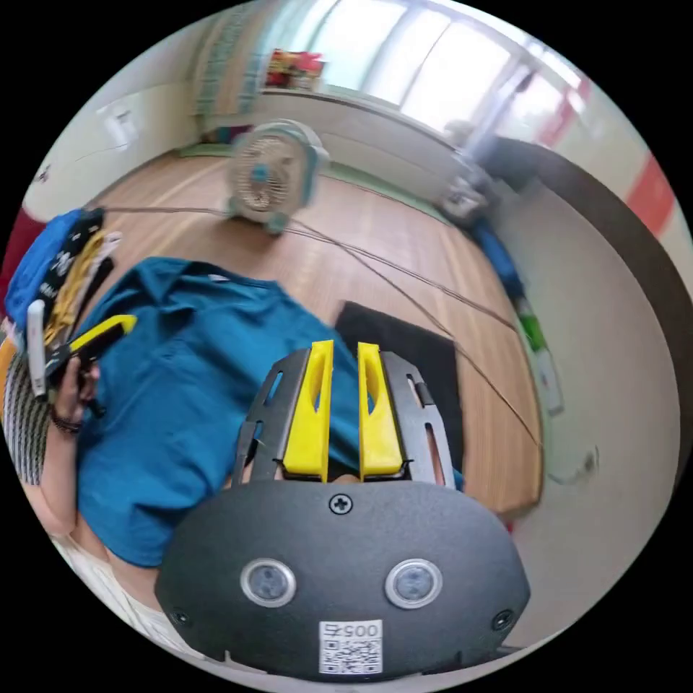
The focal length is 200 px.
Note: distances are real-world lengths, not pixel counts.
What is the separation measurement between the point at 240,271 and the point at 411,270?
0.47 metres

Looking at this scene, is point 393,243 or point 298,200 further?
point 393,243

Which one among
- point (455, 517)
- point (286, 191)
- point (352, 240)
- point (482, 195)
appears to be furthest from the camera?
point (482, 195)

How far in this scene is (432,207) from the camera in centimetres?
103.0

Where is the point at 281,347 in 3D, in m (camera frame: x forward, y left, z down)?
(0.344, 0.118, -0.006)

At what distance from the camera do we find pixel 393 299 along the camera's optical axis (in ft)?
1.59

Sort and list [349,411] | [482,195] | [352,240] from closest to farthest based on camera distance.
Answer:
[349,411], [352,240], [482,195]

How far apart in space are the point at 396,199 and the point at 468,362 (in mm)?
946

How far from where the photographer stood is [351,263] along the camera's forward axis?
0.50 metres

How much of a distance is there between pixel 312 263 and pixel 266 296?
0.505 ft

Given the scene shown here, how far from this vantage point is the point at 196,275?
13.30 inches

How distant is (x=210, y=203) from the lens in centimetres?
45.9

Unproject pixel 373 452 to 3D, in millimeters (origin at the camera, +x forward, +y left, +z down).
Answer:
(63, -9, 34)

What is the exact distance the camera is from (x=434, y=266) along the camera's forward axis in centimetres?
63.6

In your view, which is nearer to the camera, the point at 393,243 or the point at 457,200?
the point at 393,243

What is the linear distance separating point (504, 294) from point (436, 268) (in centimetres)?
45.3

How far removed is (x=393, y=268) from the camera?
55.1 centimetres

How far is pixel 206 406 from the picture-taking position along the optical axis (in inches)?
10.34

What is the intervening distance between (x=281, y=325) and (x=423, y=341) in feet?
0.90

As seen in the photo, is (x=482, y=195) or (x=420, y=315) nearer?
(x=420, y=315)

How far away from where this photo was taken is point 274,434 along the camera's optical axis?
0.220 ft

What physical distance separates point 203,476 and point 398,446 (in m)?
0.32

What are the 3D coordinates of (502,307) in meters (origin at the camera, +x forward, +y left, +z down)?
(0.692, -0.648, -0.180)
